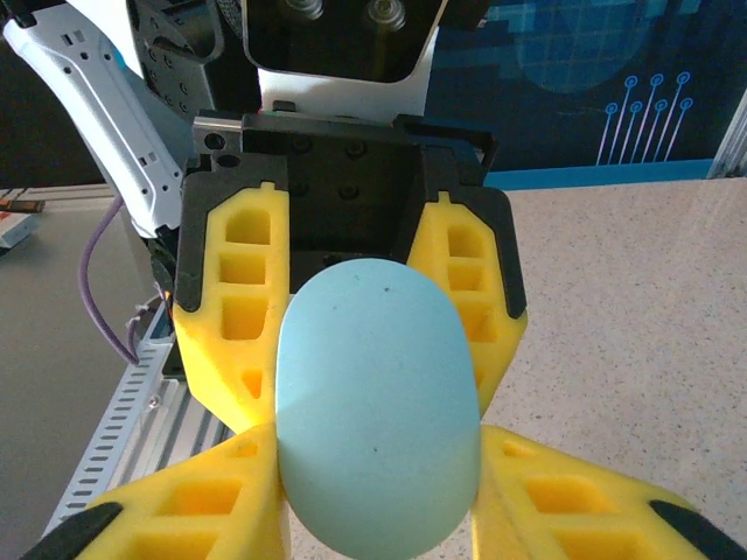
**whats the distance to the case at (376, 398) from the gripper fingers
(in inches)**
0.6 in

